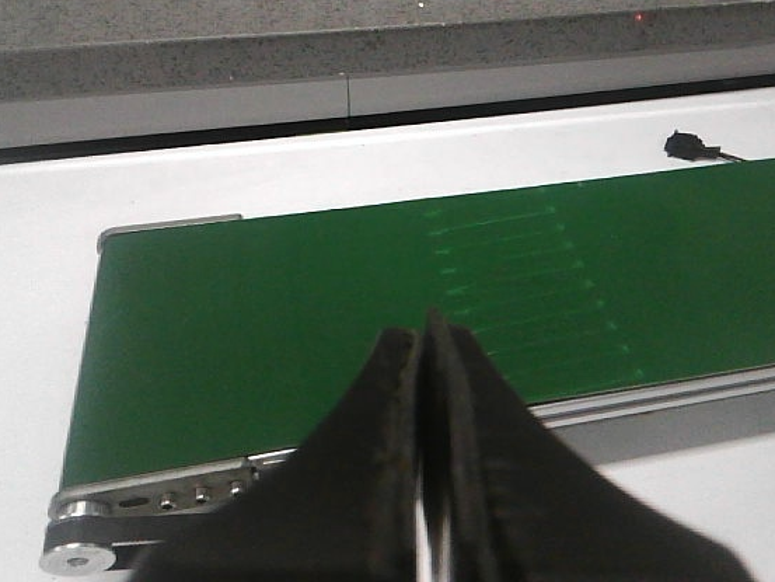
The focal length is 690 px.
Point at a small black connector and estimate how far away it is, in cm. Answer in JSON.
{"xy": [683, 146], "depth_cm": 56.6}
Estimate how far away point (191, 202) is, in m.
0.513
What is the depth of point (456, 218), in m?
0.411
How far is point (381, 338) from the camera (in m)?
0.111
